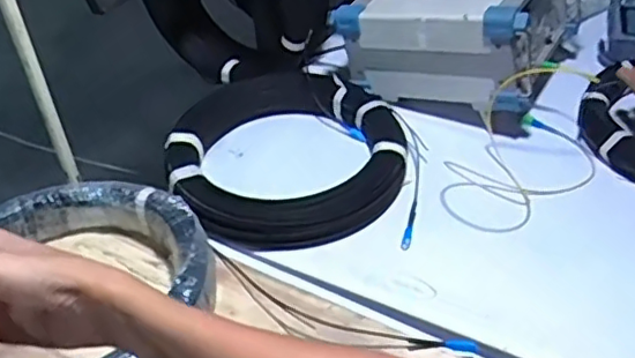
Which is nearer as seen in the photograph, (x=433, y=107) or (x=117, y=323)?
(x=117, y=323)

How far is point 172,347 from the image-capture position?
412mm

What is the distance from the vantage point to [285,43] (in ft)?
3.553

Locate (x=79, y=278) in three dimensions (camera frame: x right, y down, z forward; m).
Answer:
(-0.149, 0.062, 0.434)

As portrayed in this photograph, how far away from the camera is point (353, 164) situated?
1.014 m

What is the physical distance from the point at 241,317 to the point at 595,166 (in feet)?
1.746

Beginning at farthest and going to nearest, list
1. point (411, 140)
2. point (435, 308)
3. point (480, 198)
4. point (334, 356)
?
point (411, 140)
point (480, 198)
point (435, 308)
point (334, 356)

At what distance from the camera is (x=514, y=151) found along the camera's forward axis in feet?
3.208

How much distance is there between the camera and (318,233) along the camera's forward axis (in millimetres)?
855

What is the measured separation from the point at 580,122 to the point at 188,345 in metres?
0.767

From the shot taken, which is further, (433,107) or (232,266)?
(433,107)

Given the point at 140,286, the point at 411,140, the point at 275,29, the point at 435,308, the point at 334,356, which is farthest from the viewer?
the point at 275,29

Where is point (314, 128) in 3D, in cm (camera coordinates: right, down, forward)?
(-0.4, -7.6, 104.6)

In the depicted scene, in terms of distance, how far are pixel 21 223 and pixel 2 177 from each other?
1228 mm

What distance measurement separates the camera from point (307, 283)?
806 millimetres

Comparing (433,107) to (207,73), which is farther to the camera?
(207,73)

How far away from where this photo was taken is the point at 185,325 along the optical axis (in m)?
0.410

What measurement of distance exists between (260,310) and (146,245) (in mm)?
183

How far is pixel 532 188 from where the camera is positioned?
921 mm

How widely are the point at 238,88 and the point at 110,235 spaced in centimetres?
32.3

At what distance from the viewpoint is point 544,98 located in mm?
1058

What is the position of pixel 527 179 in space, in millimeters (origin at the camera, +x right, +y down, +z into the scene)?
(287, 1, 946)

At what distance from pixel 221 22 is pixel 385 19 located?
0.403 m
